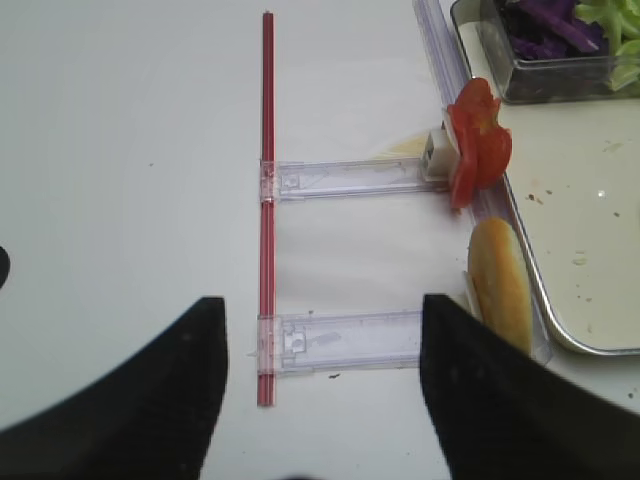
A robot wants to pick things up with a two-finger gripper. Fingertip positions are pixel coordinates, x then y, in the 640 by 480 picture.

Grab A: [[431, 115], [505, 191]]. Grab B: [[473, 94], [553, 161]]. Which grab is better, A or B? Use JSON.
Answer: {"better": "A", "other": "slips"}

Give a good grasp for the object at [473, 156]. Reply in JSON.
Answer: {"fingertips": [[438, 111], [499, 193]]}

